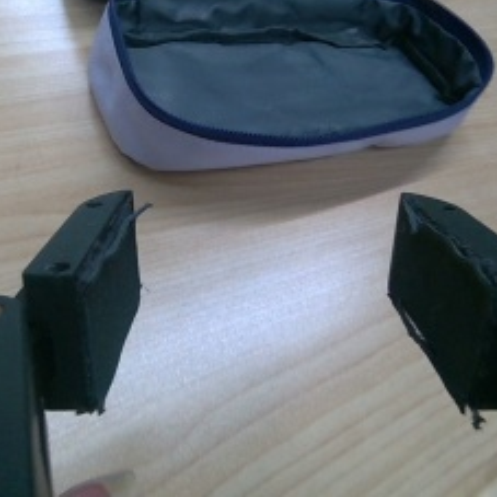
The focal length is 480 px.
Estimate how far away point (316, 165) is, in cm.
25.9
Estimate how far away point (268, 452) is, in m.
0.17
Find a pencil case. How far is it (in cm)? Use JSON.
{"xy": [287, 71], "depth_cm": 28.3}
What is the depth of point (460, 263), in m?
0.08
